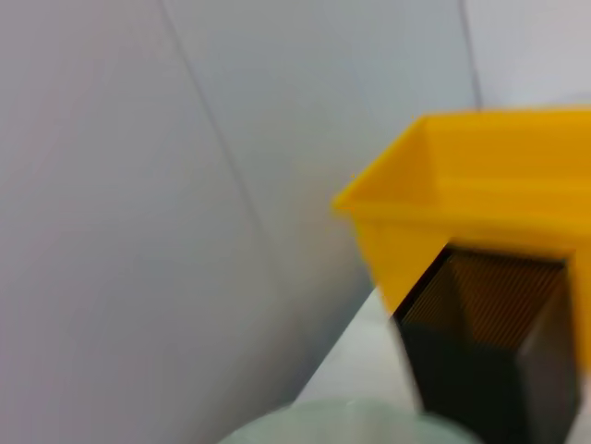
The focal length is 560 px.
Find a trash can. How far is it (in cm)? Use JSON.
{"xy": [485, 319], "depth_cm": 36.1}
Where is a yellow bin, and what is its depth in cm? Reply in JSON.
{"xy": [500, 180], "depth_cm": 46.8}
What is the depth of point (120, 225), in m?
0.373
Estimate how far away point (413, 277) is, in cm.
41.9
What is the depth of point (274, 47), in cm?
46.0
